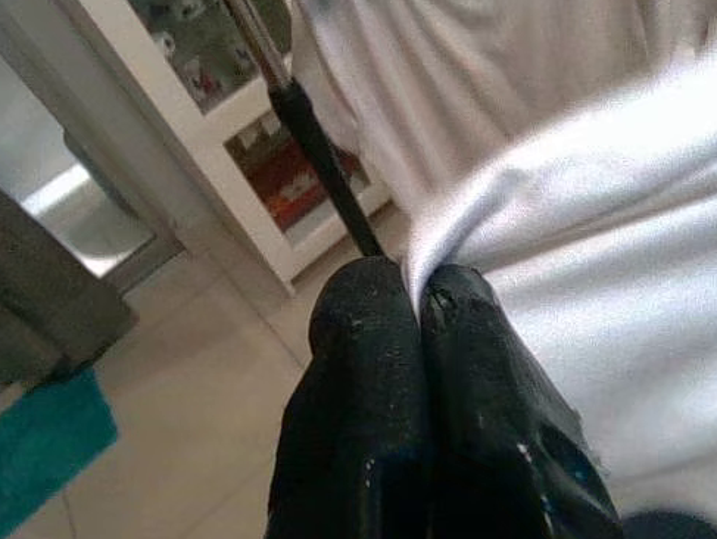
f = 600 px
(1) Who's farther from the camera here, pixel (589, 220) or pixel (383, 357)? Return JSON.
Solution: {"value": "pixel (589, 220)"}
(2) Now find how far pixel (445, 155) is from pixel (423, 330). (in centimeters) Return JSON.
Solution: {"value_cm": 62.3}
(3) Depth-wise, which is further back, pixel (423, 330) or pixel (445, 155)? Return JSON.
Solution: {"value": "pixel (445, 155)"}
